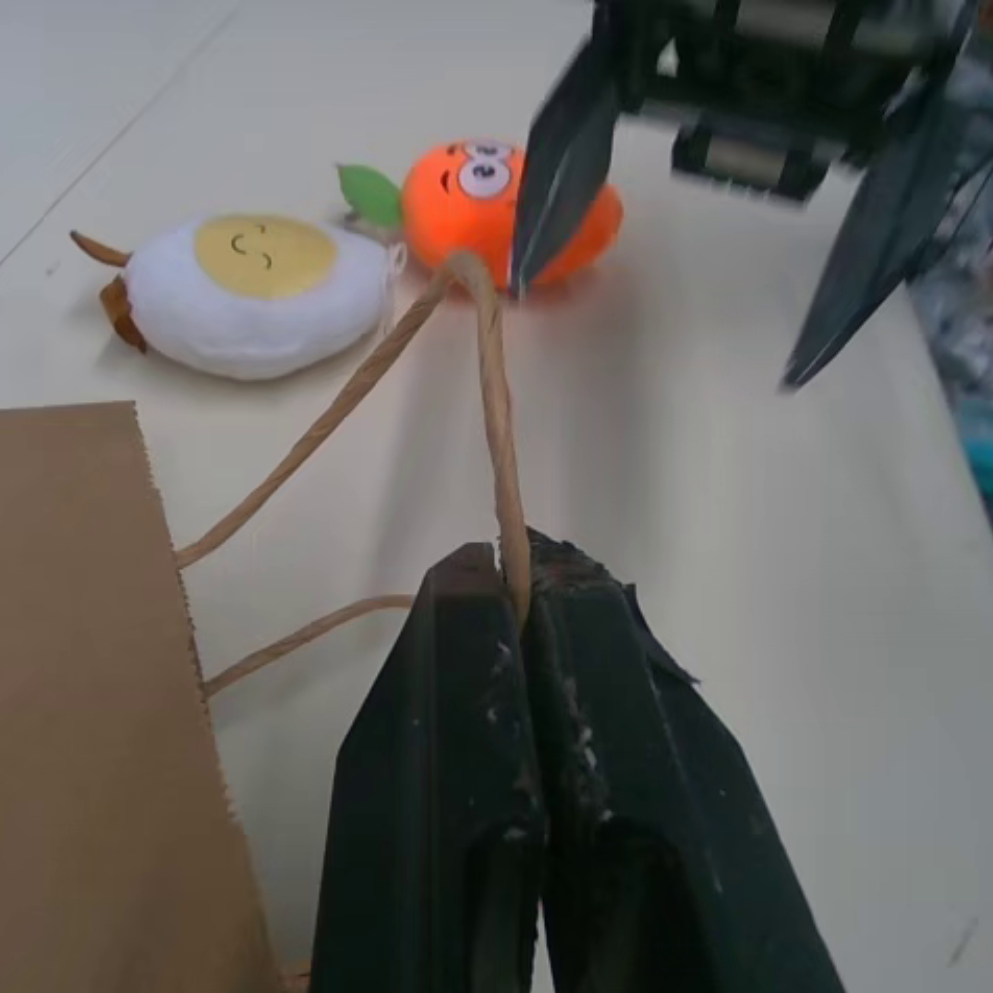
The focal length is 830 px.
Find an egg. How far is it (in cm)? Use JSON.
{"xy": [251, 288], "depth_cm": 27.1}
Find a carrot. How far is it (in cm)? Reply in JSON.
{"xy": [497, 209], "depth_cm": 31.5}
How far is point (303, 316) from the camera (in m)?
0.275
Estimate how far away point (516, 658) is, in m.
0.068
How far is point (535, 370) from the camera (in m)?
0.324
